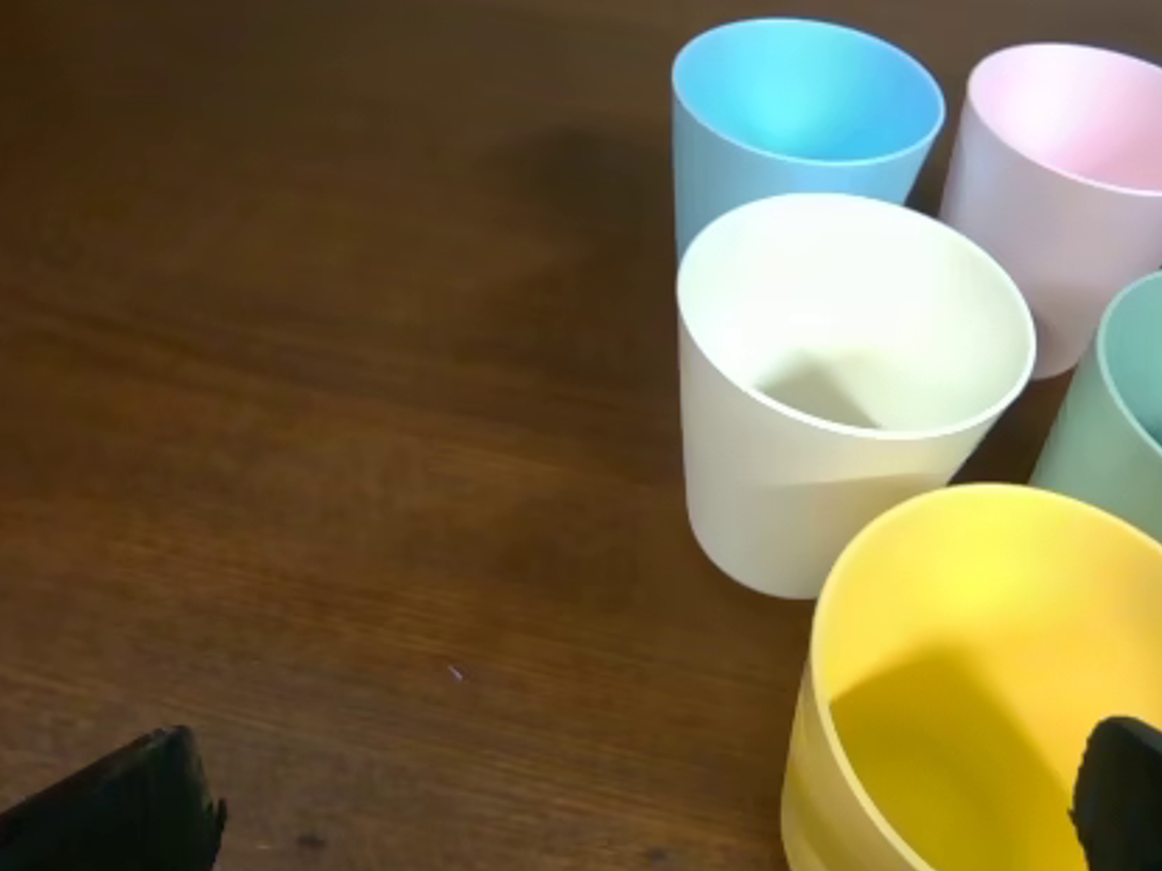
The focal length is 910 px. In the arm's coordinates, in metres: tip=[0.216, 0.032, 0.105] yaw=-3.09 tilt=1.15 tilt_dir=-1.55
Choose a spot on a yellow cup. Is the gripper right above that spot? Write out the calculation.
Yellow cup: at (1017, 620)
Spot straight below the gripper: below the image
Error right in the image ≈ 0.079 m
Error up in the image ≈ 0.057 m
Image right, in the arm's axes = (cos(yaw), sin(yaw)) = (cos(-3.09), sin(-3.09)) = (-0.999, -0.052)
Image up, in the arm's axes = (-sin(yaw), cos(yaw)) = (0.052, -0.999)
Move = error right × image right + error up × image up = 0.079 × (-0.999, -0.052) + 0.057 × (0.052, -0.999) = (-0.076, -0.061) m
New position = tip + move = (0.216, 0.032) + (-0.076, -0.061) = (0.140, -0.029) m
Distance to move = √((-0.076)² + (-0.061)²) = 0.097 m
Lined up (within 0.02 m)? 0.097 ≥ 0.02, so no
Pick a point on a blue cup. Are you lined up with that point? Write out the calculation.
Blue cup: at (805, 102)
Spot straight below the gripper: below the image
Error right in the image ≈ 0.050 m
Error up in the image ≈ 0.232 m
Image right, in the arm's axes = (cos(yaw), sin(yaw)) = (cos(-3.09), sin(-3.09)) = (-0.999, -0.052)
Image up, in the arm's axes = (-sin(yaw), cos(yaw)) = (0.052, -0.999)
Move = error right × image right + error up × image up = 0.050 × (-0.999, -0.052) + 0.232 × (0.052, -0.999) = (-0.038, -0.234) m
New position = tip + move = (0.216, 0.032) + (-0.038, -0.234) = (0.178, -0.202) m
Distance to move = √((-0.038)² + (-0.234)²) = 0.237 m
Lined up (within 0.02 m)? 0.237 ≥ 0.02, so no
